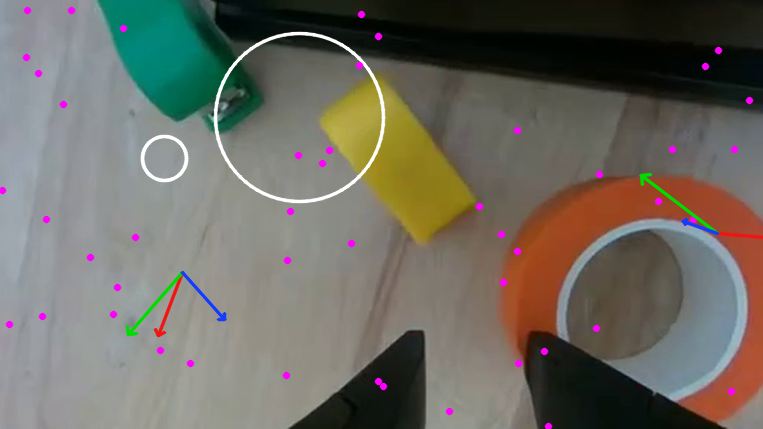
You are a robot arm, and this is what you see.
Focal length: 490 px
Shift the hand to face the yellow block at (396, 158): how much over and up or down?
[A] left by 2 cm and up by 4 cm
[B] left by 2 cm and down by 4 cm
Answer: [A]
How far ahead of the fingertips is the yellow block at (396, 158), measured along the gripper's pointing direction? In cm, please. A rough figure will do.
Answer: 1 cm
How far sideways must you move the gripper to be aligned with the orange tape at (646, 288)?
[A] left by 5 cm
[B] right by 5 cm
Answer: [B]
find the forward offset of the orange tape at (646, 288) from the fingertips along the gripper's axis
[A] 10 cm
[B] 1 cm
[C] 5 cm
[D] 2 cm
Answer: [D]
